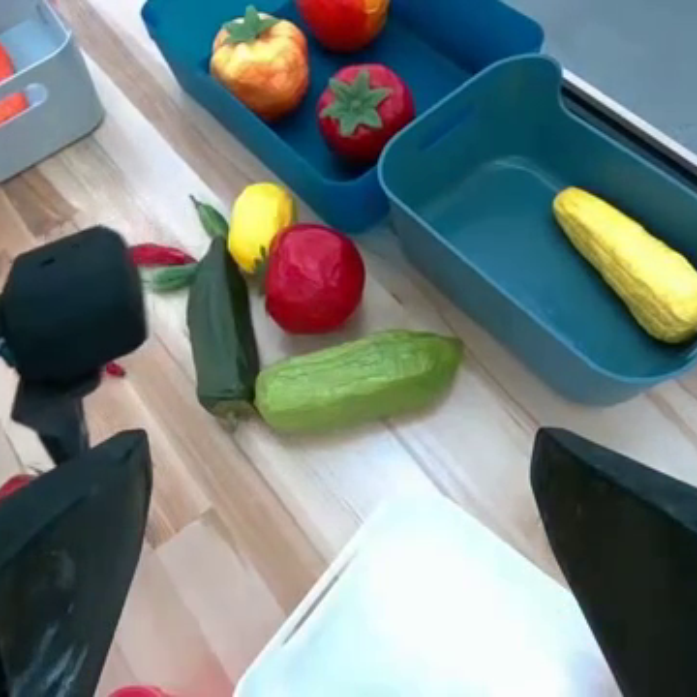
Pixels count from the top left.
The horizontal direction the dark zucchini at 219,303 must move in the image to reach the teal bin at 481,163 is right.
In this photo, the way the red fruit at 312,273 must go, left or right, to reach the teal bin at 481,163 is right.
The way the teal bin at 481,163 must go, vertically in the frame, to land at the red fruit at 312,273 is down.
